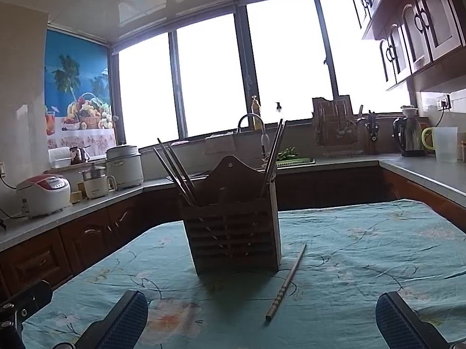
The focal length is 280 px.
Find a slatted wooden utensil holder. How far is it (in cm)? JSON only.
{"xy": [233, 229], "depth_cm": 42.4}
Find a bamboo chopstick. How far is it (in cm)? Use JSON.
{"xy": [282, 291], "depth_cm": 35.5}
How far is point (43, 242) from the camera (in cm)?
89.3
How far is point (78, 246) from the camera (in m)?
1.090
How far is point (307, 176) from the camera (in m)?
1.436
